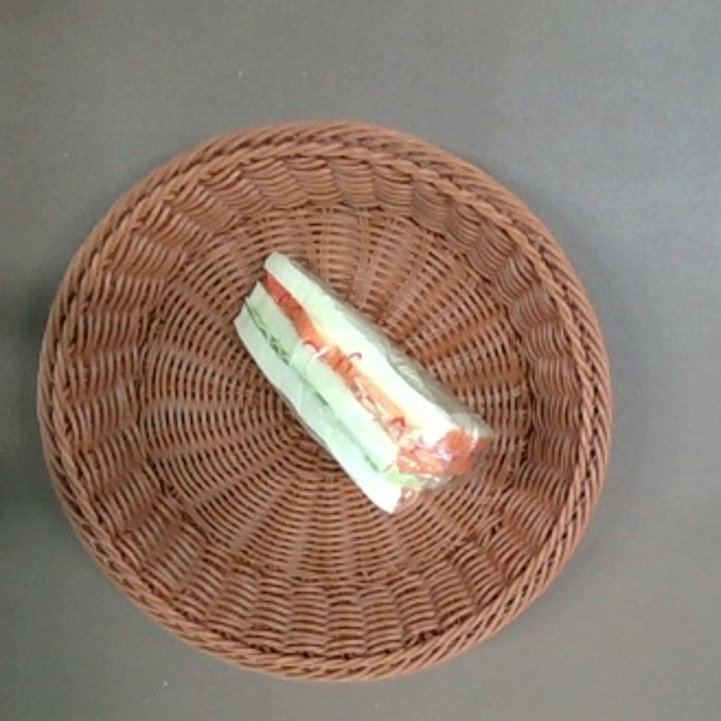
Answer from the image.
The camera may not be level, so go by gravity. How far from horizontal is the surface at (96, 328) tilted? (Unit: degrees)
64°
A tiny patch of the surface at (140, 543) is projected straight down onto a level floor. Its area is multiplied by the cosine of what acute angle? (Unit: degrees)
61°
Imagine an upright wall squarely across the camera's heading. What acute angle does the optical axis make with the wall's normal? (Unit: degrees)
80°
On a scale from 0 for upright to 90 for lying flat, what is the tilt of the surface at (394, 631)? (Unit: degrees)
33°
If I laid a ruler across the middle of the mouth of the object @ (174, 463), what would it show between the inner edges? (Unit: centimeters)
27.3 cm
